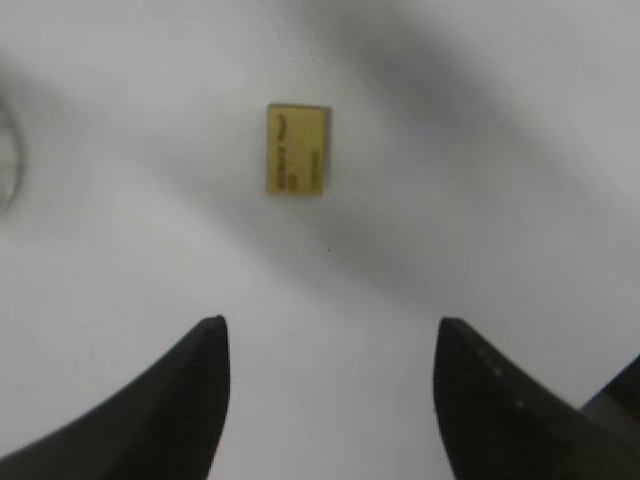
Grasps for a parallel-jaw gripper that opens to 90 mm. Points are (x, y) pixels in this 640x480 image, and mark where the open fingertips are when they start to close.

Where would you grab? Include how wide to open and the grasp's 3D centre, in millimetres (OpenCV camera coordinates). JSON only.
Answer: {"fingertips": [[239, 147], [352, 149]], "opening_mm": 42, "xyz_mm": [-9, -28, 182]}

